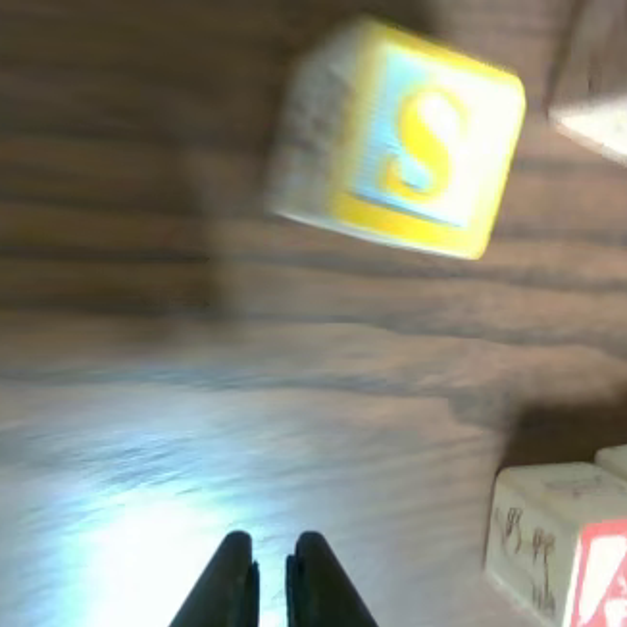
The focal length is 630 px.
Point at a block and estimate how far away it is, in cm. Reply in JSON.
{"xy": [402, 122], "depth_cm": 9.9}
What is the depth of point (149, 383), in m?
0.128
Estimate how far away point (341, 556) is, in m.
0.150
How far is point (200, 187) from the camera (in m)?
0.122
